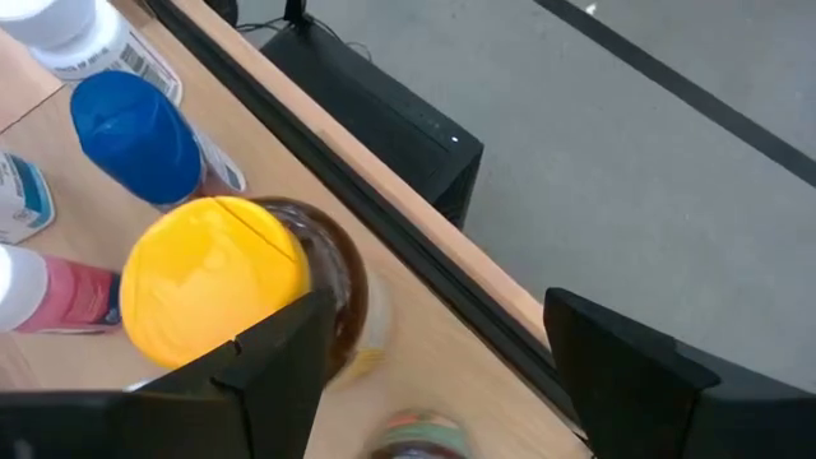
Query: Gripper needs to line up with the white cap at pixel (x=23, y=272). Right or left?
Result: Left
Query: From the wrist camera's view, toward which side should the white-capped bottle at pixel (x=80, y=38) be moved to get in line with the gripper?
Result: Right
Query: with the white cap at pixel (x=23, y=272) as reference, is the white-capped bottle up or down in the image
Result: Up
